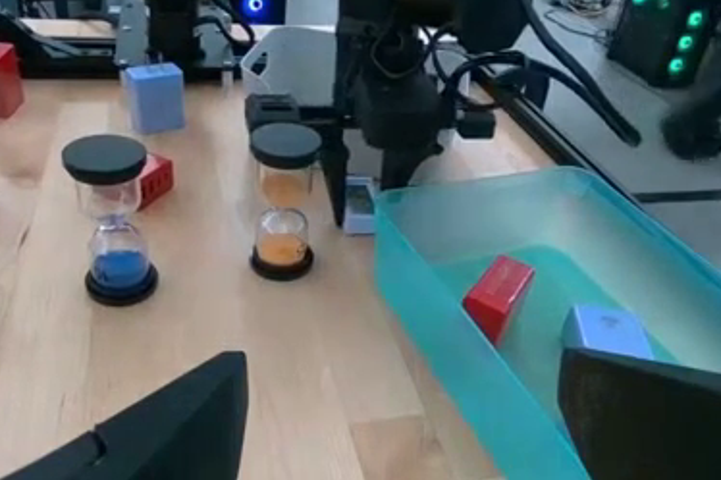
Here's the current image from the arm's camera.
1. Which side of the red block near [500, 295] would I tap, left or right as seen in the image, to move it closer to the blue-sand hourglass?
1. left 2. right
2.
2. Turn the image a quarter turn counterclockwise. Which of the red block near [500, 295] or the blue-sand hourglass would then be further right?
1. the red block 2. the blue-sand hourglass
1.
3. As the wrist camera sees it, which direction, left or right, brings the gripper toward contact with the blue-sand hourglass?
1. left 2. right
1.
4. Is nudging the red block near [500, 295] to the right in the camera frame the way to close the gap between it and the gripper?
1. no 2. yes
1.
